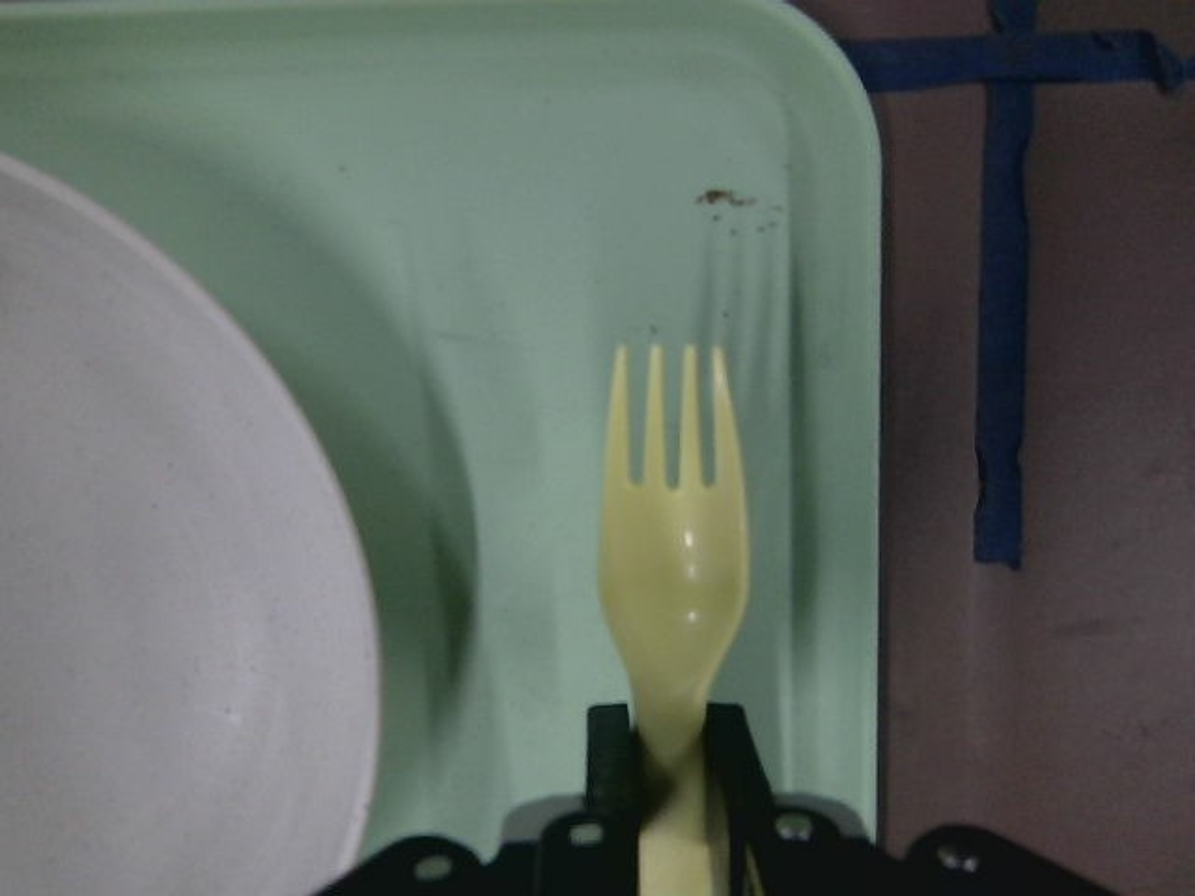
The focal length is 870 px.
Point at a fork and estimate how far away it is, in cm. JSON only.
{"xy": [674, 555], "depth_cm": 15.2}
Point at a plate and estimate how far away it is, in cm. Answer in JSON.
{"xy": [189, 654], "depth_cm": 17.9}
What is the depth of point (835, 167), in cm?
17.0
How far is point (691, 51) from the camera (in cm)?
16.9
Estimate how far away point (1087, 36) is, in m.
0.172
